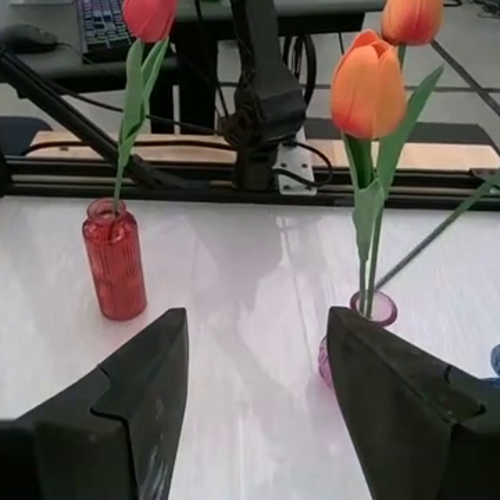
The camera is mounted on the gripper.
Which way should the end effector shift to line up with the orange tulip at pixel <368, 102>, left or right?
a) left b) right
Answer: b
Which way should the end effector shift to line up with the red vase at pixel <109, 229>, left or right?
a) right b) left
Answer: b
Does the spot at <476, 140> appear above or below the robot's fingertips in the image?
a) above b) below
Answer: a
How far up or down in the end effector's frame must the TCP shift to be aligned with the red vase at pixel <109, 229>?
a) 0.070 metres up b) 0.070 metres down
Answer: b
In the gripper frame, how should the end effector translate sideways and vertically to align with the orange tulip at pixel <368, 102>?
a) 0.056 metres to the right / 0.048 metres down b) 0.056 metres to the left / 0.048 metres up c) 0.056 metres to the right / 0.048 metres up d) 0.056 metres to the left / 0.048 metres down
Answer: c
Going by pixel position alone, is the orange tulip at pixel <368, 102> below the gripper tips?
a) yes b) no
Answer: b
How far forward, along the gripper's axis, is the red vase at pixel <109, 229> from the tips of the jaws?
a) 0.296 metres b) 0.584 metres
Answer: a
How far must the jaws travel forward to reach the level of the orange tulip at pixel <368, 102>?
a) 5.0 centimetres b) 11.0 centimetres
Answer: b
